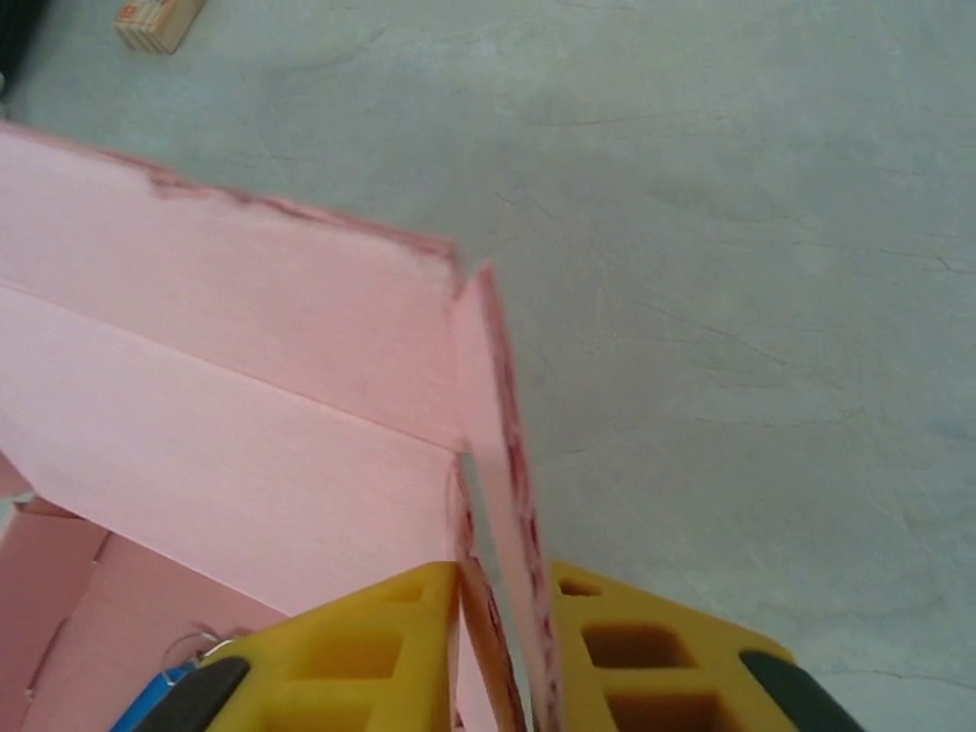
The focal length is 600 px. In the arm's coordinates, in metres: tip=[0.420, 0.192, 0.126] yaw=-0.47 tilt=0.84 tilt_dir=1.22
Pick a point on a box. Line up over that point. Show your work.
Box: pixel (252, 382)
Going straight down, the gripper lands at: (490, 593)
Offset right in the picture ≈ -0.040 m
Offset up in the picture ≈ 0.034 m
Picture right, in the arm's axes = (cos(yaw), sin(yaw)) = (cos(-0.47), sin(-0.47)) = (0.892, -0.453)
Picture up, in the arm's axes = (-sin(yaw), cos(yaw)) = (0.453, 0.892)
Move = offset right × picture right + offset up × picture up = -0.040 × (0.892, -0.453) + 0.034 × (0.453, 0.892) = (-0.020, 0.048) m
New position = tip + move = (0.420, 0.192) + (-0.020, 0.048) = (0.400, 0.240) m
Length of the move = √((-0.020)² + 0.048²) = 0.052 m
Lined up already (within 0.02 m)? 0.052 ≥ 0.02, so no
